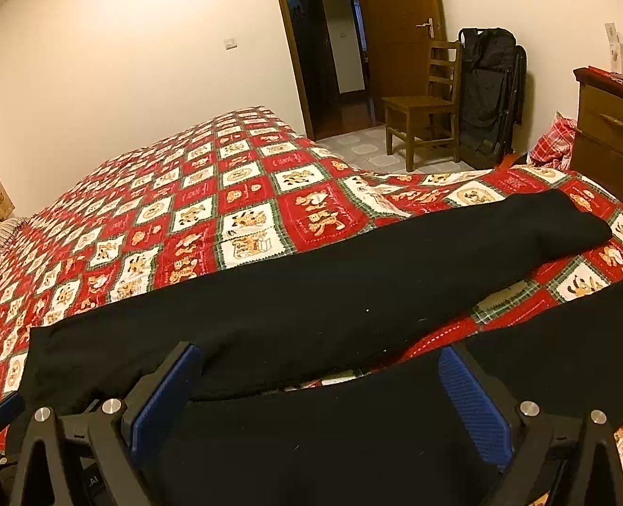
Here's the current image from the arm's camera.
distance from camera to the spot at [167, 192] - 24 in.
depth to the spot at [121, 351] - 10 in.
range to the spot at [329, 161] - 21 in.
